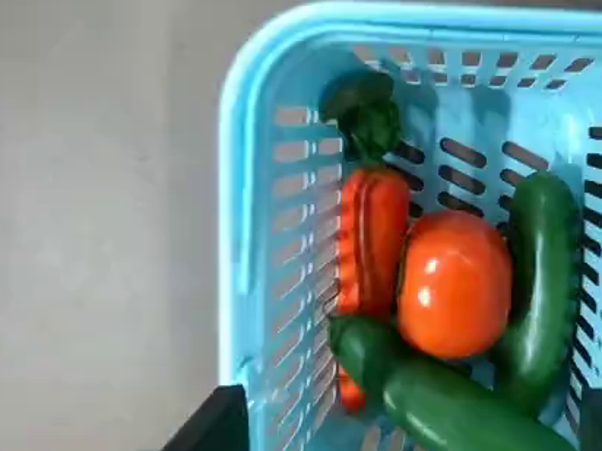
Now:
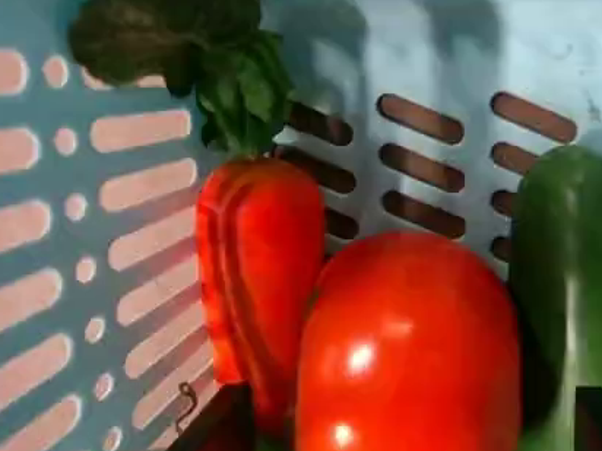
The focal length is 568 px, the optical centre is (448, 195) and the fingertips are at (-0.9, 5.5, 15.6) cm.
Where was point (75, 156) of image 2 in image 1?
[313, 156]
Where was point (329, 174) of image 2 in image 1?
[410, 179]
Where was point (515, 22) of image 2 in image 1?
[518, 105]
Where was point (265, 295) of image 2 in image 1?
[379, 238]
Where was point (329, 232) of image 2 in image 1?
[408, 212]
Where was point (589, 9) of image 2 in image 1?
[557, 101]
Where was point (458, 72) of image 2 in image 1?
[485, 129]
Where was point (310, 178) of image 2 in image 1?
[403, 181]
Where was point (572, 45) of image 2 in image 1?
[548, 119]
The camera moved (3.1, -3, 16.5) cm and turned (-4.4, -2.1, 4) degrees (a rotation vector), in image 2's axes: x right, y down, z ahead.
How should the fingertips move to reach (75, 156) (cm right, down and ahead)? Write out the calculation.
In image 1: (313, 156)
Lens distortion: small
With the camera's turn undone = (313, 156) rotated by (4.4, 2.1, -4) degrees = (330, 121)
Shift in x = 330 - 75 = 255 px
Pixels from centre = 330 - 448 = -118 px
Depth = (focal length * move right - pixels from centre * move ahead) / shift = (568 * 3.1 - (-118) * 16.5) / 255 = (1760.8 - (-1947)) / 255 = 3707.8 / 255 = 14.5 cm
Right of the camera ≈ -9.7 cm
Down from the camera ≈ -1.0 cm
From the fingertips = (right, down, depth) - fingertips = (-9.7, -1.0, 14.5) - (-0.9, 5.5, 15.6) = (-8.8, -6.5, -1.1) cm
Between the fingers? no
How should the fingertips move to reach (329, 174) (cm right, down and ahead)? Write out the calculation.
In image 1: (410, 179)
Lens distortion: small
With the camera's turn undone = (410, 179) rotated by (4.4, 2.1, -4) degrees = (428, 137)
Shift in x = 428 - 329 = 99 px
Pixels from centre = 428 - 448 = -20 px
Depth = (focal length * move right - pixels from centre * move ahead) / shift = (568 * 3.1 - (-20) * 16.5) / 99 = (1760.8 - (-330)) / 99 = 2090.8 / 99 = 21.1 cm
Right of the camera = (x - centre x) * depth / focal length = (329 - 448) * 21.1 / 568 = -4.4 cm
Down from the camera = (y - centre y) * depth / focal length = (174 - 195) * 21.1 / 568 = -0.8 cm
From the fingertips = (right, down, depth) - fingertips = (-4.4, -0.8, 21.1) - (-0.9, 5.5, 15.6) = (-3.5, -6.3, 5.5) cm
Between the fingers? no
